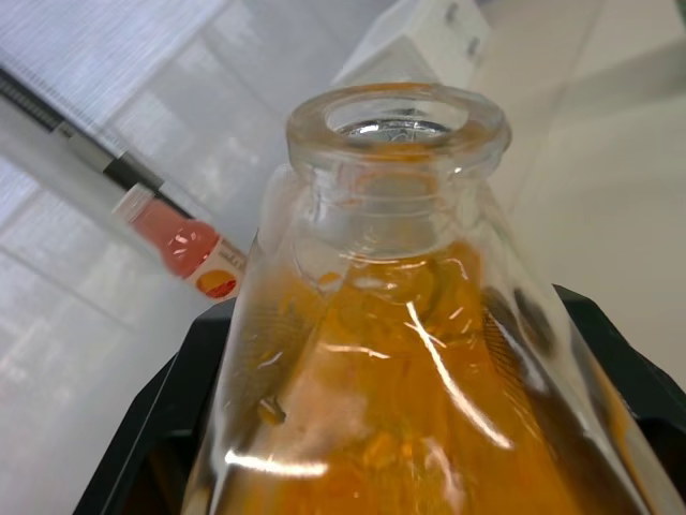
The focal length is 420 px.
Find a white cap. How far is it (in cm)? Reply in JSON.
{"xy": [136, 199], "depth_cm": 40.6}
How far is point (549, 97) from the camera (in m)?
0.380
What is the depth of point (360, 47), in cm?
59.1
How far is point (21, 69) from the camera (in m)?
0.587
